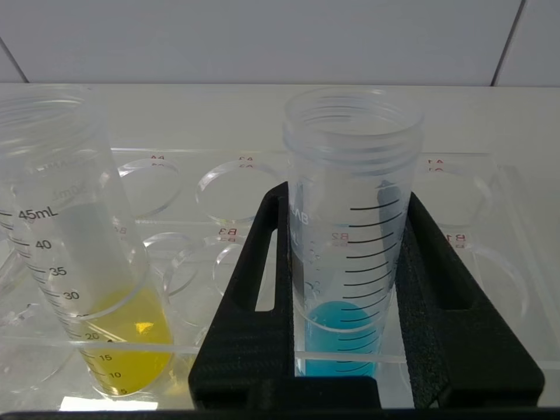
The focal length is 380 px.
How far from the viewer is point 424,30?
0.277m

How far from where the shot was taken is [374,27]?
0.280m

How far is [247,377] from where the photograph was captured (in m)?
0.066

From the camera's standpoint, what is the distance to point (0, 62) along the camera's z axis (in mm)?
338

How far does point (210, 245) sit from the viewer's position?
0.214m

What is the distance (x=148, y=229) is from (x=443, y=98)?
23.7cm

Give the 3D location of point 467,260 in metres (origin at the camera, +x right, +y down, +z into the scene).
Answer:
(0.100, 0.027, 0.192)

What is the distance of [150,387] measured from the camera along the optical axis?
164 mm

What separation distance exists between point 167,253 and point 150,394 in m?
0.074

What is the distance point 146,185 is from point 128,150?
4.1 cm

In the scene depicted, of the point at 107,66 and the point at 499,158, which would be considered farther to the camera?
the point at 107,66

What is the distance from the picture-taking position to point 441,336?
2.70 inches

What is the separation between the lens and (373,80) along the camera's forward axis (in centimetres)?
31.3

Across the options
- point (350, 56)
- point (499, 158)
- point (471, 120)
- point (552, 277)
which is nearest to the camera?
point (552, 277)

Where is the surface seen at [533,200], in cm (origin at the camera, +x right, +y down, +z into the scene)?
(15.5, -0.6, 21.6)

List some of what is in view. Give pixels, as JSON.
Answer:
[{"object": "clear rack", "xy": [482, 221]}, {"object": "yellow-liquid tube", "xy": [85, 262]}]

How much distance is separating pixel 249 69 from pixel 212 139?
3.21 inches

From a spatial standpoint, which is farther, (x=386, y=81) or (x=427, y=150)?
(x=386, y=81)
